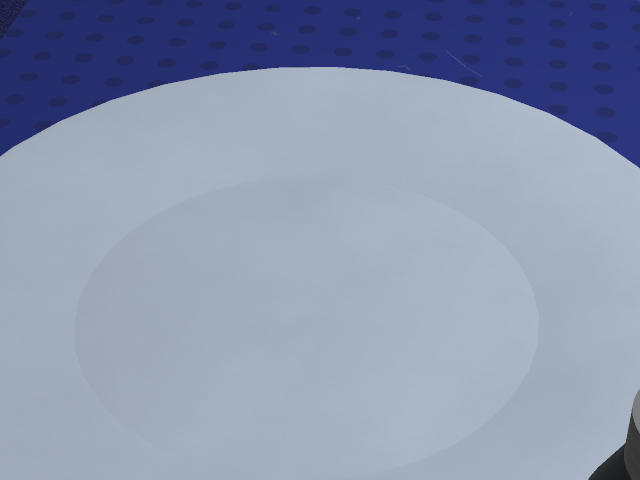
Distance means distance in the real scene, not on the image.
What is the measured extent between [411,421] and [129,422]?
86 millimetres

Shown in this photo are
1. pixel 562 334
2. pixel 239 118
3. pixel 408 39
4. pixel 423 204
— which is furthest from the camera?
pixel 408 39

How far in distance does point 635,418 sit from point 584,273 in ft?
0.60

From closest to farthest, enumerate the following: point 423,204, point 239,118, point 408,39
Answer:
point 423,204 < point 239,118 < point 408,39

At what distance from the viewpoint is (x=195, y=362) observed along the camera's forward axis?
0.41 metres

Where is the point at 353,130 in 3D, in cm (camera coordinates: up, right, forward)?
(4.3, 1.3, 50.8)

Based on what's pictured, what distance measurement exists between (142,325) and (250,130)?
11.3 centimetres

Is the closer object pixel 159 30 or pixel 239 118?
pixel 239 118

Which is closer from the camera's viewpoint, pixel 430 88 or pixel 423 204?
pixel 423 204

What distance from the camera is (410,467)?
37.5cm

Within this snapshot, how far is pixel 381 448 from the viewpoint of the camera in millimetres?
382

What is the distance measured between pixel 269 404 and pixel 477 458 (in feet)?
0.22

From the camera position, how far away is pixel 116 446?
38.0 cm

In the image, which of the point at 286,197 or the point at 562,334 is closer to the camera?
the point at 562,334

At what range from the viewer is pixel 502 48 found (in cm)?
58.2

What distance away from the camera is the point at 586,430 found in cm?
37.5

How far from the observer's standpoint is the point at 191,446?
1.257 feet

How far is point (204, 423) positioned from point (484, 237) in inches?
5.19

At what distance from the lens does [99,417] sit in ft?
1.28

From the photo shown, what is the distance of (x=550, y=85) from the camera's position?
1.823ft

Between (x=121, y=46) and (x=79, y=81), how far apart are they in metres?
0.03

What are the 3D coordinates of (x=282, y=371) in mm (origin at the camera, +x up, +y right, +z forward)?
(-42, -12, 409)

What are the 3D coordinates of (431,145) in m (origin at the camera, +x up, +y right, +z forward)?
(0.037, 0.043, 0.499)
